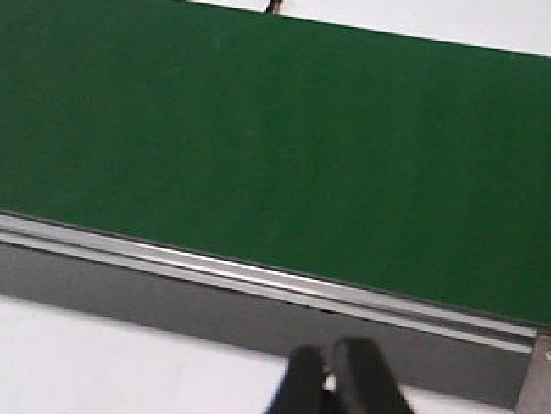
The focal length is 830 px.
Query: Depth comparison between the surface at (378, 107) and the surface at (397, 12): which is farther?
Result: The surface at (397, 12).
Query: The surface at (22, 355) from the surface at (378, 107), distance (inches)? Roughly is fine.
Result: 8 in.
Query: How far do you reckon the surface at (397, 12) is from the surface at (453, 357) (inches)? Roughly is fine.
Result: 10 in.
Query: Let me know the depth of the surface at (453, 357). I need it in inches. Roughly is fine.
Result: 13 in.
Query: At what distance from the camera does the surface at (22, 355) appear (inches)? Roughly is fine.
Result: 16 in.
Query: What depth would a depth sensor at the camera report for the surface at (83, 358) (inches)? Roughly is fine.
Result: 15 in.
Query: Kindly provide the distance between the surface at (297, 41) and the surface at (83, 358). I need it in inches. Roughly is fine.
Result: 7 in.
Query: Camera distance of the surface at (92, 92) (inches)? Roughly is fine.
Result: 16 in.
